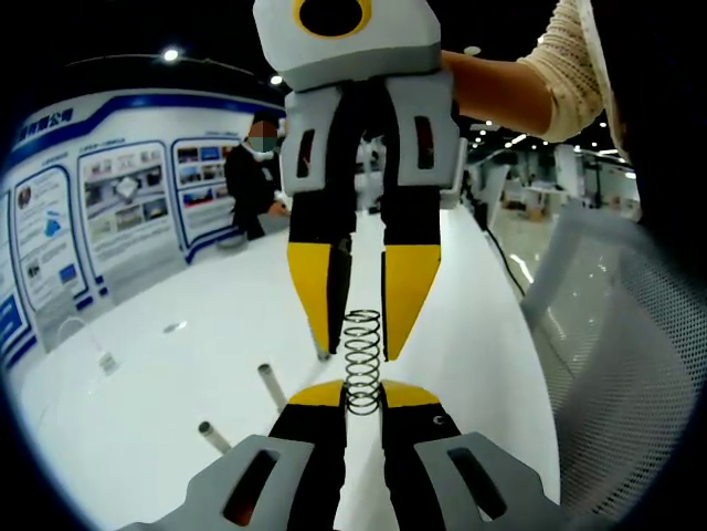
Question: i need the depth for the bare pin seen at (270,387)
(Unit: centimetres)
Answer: 17.0 centimetres or so.

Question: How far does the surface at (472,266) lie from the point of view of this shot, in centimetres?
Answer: The camera is 45.5 centimetres from the surface at (472,266).

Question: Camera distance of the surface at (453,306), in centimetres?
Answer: It's 32.2 centimetres away.

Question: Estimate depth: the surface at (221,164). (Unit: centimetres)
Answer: 206.5 centimetres, roughly.

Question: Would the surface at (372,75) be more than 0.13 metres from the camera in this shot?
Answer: no

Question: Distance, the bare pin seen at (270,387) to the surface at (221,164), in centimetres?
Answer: approx 268.4 centimetres

